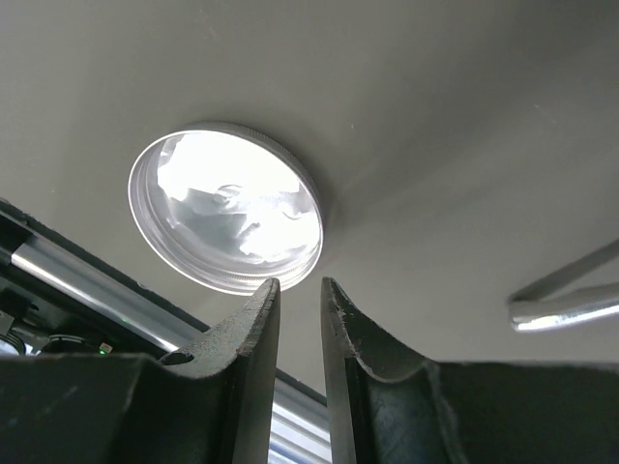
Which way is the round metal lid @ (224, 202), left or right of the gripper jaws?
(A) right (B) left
(B) left
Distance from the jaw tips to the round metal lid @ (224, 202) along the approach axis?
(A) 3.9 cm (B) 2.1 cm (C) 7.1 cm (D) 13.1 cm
(A) 3.9 cm
